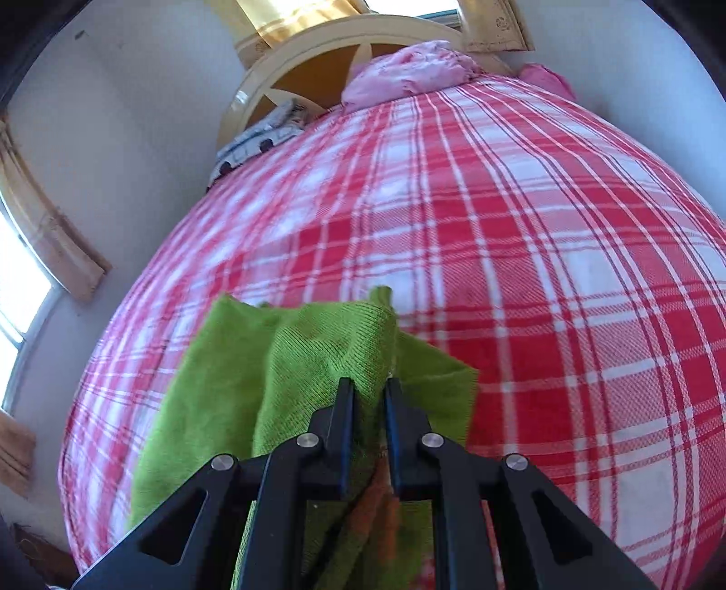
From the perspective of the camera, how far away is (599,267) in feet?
0.472

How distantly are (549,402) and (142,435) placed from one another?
0.384 metres

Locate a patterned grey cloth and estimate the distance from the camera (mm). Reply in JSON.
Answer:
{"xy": [258, 135], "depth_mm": 890}

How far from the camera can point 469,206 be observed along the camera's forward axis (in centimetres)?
23.2

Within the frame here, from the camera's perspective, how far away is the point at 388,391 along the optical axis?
0.101 meters

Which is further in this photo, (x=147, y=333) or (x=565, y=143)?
(x=147, y=333)

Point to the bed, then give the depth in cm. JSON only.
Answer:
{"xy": [544, 272], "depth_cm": 16.1}

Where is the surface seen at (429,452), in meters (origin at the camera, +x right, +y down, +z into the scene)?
(0.017, 0.035, 0.067)

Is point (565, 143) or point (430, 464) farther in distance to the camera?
point (565, 143)

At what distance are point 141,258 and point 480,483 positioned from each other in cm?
179.5

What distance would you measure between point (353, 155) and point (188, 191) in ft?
5.155

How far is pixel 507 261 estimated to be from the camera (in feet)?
0.587

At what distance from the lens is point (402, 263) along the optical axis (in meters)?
0.219

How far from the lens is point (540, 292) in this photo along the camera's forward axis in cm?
15.4

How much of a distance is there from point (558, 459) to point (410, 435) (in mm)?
85

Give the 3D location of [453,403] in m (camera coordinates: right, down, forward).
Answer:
(0.043, 0.041, 0.131)

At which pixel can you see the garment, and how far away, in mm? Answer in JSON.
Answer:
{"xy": [199, 390], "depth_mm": 165}

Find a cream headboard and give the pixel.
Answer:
[344, 41]

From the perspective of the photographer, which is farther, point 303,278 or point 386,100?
point 386,100

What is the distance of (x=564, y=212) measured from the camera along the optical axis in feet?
0.603

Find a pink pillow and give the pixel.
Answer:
(408, 68)

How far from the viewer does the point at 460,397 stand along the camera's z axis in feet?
0.433
